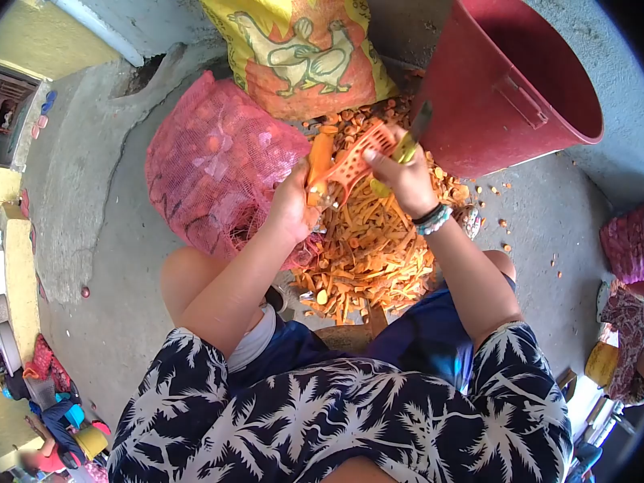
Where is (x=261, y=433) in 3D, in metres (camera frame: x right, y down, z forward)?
(-0.041, 0.142, 0.138)

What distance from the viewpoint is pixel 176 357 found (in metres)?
0.200

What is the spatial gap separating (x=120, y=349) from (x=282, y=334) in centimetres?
118.5

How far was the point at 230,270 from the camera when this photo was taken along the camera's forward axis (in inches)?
11.40

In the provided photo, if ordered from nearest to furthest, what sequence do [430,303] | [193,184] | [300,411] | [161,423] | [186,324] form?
[161,423] → [300,411] → [186,324] → [430,303] → [193,184]

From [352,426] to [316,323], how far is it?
0.617 m

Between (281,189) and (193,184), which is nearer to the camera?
(281,189)

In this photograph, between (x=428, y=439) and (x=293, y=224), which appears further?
(x=293, y=224)

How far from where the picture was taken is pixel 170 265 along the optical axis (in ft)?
1.043

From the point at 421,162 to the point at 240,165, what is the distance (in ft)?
1.521

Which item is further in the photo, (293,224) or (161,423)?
(293,224)

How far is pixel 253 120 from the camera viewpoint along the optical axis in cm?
60.6

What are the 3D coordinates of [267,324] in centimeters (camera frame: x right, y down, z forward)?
(-8.7, 13.4, 37.7)

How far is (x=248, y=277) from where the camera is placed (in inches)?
11.15

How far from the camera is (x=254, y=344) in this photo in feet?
1.107

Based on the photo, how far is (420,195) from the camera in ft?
0.879

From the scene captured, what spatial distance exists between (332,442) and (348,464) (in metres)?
0.025

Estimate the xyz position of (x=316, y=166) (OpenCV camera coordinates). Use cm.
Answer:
(-0.6, -9.6, 30.8)

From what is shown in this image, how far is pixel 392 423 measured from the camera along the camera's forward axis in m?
0.171

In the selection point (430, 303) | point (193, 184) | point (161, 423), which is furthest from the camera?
point (193, 184)

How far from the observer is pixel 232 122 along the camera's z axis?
590 mm

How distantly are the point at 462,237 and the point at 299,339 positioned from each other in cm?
30.8

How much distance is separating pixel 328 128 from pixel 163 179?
546 millimetres
